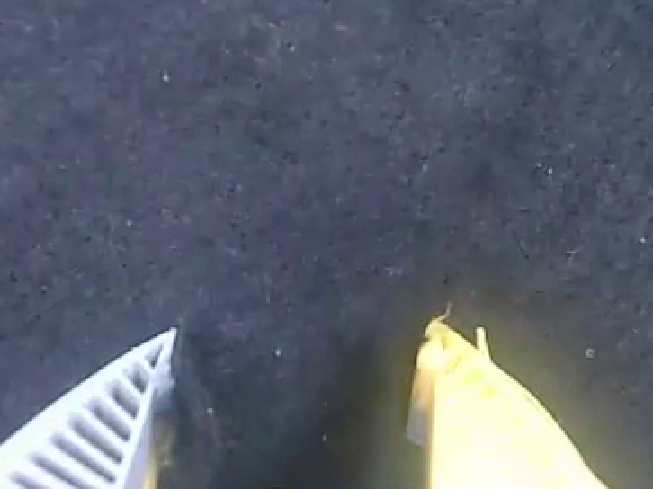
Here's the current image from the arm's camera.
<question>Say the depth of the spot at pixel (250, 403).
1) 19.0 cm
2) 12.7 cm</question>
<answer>2) 12.7 cm</answer>
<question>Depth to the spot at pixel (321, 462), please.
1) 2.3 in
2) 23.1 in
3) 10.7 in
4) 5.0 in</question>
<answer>4) 5.0 in</answer>
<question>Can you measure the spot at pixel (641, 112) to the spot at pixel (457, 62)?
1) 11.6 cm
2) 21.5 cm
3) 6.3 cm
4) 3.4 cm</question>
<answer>4) 3.4 cm</answer>
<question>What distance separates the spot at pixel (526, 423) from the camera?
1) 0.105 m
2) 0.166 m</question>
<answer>1) 0.105 m</answer>
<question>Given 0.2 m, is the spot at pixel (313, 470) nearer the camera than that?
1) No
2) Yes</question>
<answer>2) Yes</answer>
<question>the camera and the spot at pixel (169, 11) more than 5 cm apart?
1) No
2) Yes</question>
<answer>2) Yes</answer>
